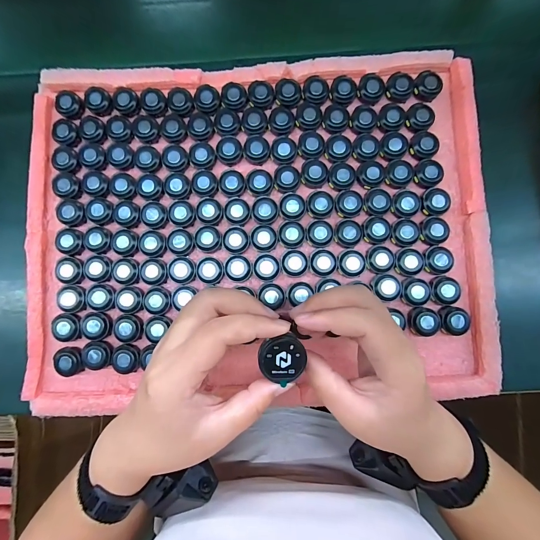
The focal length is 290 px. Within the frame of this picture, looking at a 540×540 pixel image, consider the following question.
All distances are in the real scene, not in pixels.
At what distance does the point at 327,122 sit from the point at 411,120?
93 mm

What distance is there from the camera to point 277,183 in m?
0.321

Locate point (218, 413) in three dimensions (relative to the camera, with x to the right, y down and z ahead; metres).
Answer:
(-0.031, 0.086, 0.175)

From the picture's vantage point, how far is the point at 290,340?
0.178m

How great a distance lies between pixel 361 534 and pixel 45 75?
1.765 feet

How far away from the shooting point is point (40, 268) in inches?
12.56

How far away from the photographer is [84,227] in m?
0.329

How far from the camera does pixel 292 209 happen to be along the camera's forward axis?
31.2cm

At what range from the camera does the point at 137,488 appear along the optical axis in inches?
8.07

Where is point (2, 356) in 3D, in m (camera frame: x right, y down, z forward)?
(-0.323, 0.104, 0.351)

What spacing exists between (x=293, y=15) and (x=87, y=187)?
0.347m

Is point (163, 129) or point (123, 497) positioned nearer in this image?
point (123, 497)

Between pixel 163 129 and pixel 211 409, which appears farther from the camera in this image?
pixel 163 129

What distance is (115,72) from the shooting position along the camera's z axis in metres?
0.332

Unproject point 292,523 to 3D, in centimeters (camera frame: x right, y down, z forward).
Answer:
(1.7, 19.1, 21.9)

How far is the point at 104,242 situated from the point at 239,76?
242 mm

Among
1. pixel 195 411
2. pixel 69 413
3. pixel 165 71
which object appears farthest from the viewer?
pixel 165 71

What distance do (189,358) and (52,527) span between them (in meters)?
0.217

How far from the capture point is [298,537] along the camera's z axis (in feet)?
0.687

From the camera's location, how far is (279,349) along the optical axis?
0.577 ft

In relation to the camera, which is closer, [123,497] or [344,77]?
[123,497]

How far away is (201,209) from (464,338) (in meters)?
0.313

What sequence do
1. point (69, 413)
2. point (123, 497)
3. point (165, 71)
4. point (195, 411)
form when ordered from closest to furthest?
point (195, 411)
point (123, 497)
point (69, 413)
point (165, 71)
